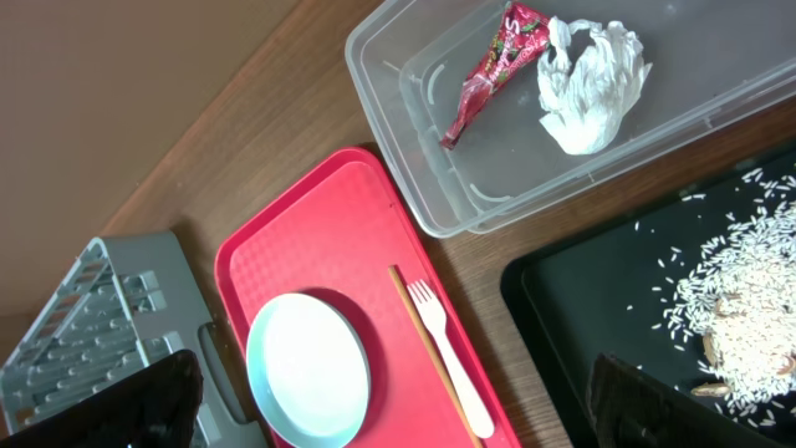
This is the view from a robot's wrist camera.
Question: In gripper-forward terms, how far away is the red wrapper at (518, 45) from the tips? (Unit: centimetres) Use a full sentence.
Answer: Moving straight along its axis, the tool tip reaches the level of the red wrapper at (518, 45) after 31 cm.

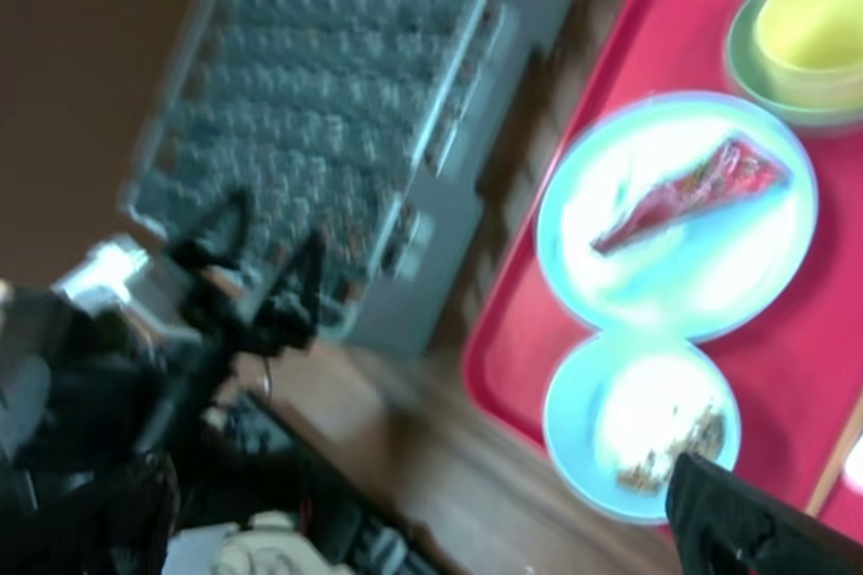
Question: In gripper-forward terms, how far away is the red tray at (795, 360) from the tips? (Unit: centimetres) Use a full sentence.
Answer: Moving straight along its axis, the tool tip reaches the level of the red tray at (795, 360) after 21 cm.

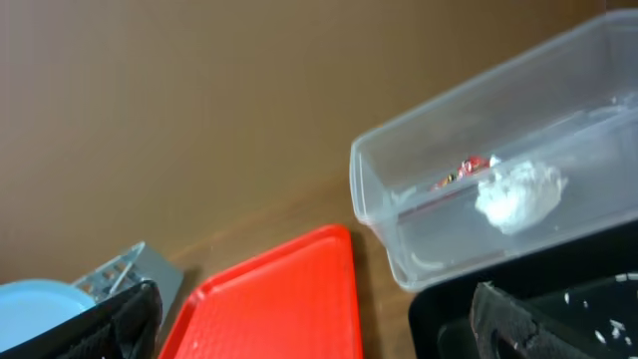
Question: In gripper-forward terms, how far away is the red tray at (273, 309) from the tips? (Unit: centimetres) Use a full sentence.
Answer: Moving straight along its axis, the tool tip reaches the level of the red tray at (273, 309) after 24 cm.

